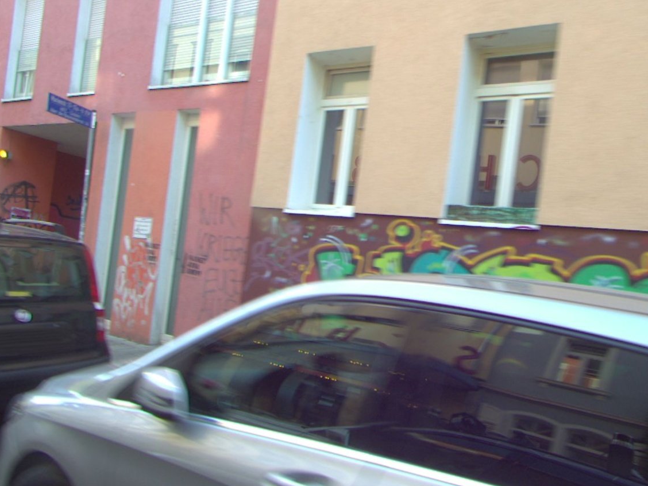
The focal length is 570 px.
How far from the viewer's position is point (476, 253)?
529 centimetres

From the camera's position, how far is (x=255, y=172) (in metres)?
7.25

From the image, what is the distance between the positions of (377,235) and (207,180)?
296 cm

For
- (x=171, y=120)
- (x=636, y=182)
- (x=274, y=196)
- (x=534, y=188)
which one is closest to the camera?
(x=636, y=182)

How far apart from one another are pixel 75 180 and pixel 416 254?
10.4 metres

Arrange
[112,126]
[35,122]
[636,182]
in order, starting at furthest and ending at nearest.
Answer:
1. [35,122]
2. [112,126]
3. [636,182]

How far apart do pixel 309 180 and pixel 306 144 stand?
16.1 inches

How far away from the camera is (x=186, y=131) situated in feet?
28.1

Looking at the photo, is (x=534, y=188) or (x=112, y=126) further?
(x=112, y=126)

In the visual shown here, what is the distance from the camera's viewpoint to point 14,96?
11.6 metres

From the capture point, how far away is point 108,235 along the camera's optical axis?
9.43 meters

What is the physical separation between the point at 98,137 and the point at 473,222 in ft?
21.4

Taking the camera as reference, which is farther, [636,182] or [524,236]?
[524,236]

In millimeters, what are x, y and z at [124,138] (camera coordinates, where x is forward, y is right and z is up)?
(9488, -3073, 1547)

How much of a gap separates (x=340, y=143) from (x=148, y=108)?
9.83 ft

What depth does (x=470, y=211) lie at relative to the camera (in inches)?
213

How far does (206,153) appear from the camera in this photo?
26.2 ft

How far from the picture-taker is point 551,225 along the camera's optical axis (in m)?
4.87

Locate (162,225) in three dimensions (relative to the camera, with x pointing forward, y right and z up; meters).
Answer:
(8.40, -2.24, 0.22)

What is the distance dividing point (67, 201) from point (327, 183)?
8422 millimetres

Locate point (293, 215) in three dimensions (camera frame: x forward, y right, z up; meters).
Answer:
(6.73, -0.33, 0.30)

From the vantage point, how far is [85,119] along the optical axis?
9215 mm

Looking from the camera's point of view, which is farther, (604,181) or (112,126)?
(112,126)
